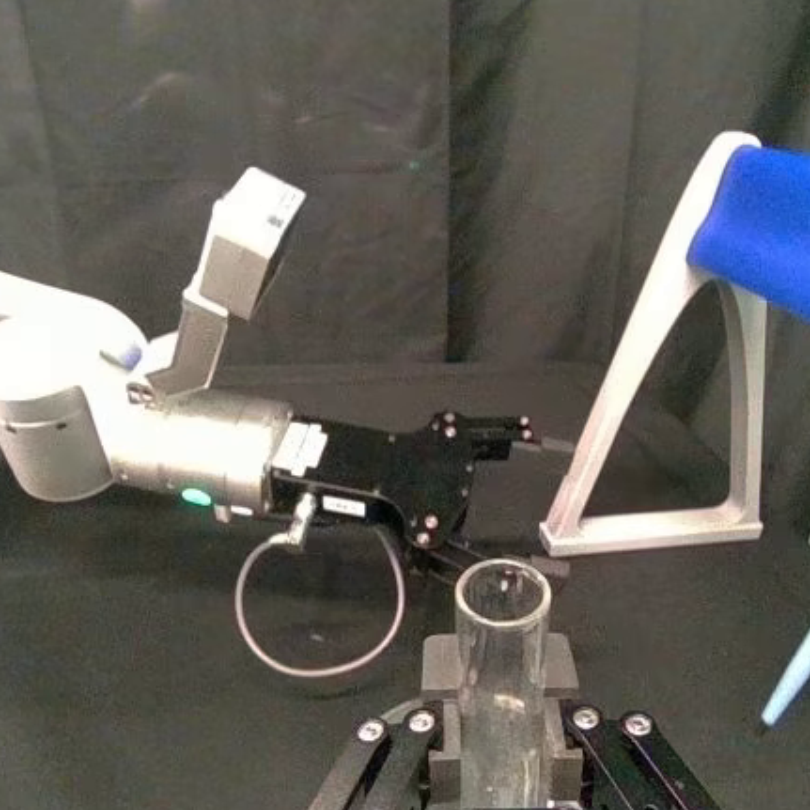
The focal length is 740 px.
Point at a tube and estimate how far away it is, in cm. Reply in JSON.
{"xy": [502, 594], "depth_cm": 13.7}
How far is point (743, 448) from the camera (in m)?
0.515
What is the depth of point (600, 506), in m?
0.577
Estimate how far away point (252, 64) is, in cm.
67.2
